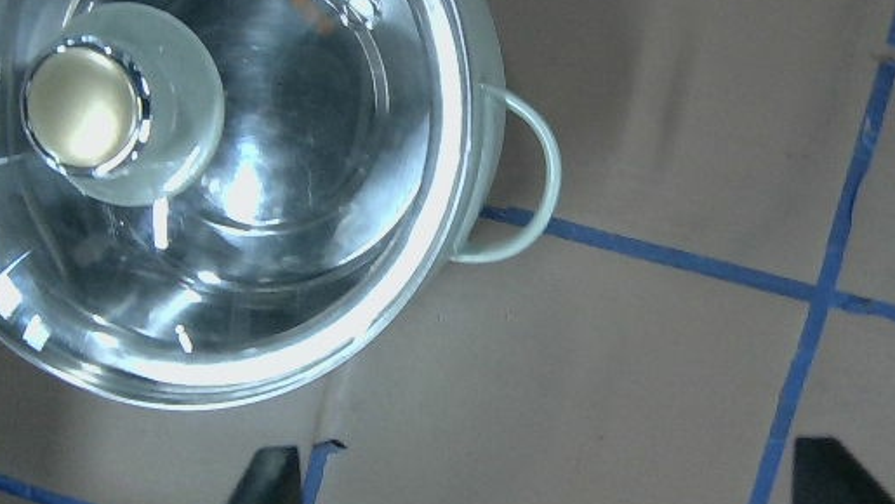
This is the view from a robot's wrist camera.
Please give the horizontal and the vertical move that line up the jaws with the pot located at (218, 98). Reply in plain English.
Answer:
Jog 10.4 cm to the left and 6.8 cm up.
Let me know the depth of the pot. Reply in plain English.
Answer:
Depth: 28.3 cm.
